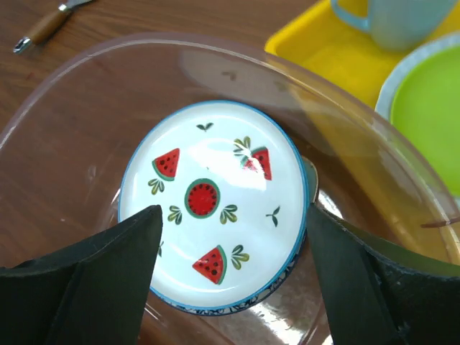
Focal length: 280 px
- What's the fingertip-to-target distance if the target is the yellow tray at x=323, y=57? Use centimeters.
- Approximately 28.0 cm.
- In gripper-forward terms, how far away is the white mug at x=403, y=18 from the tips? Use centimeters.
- Looks like 19.9 cm.
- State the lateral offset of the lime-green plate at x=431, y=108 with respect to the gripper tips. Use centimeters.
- Roughly 19.2 cm to the right.
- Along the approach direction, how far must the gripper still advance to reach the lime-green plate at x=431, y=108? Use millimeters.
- 144 mm forward.
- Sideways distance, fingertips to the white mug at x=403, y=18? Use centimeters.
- 15.8 cm to the right or so.
